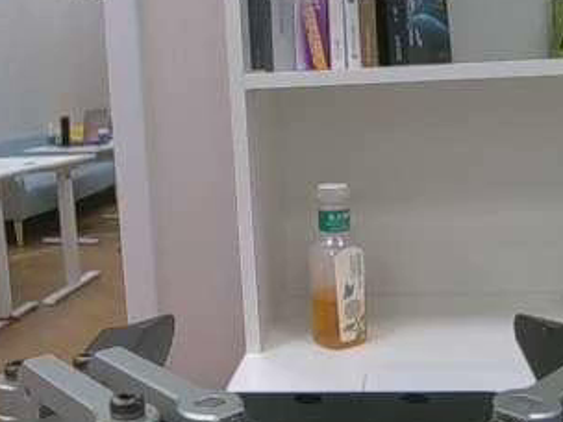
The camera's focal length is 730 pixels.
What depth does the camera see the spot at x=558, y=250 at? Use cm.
Roughly 108.4cm from the viewpoint.
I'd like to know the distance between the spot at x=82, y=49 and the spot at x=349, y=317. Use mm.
The distance is about 7028mm.
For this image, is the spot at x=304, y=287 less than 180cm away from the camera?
yes
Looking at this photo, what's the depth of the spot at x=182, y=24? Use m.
I'd say 1.113m.
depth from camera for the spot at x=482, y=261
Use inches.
That's 43.5in.
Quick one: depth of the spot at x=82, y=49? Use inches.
About 290.6in.
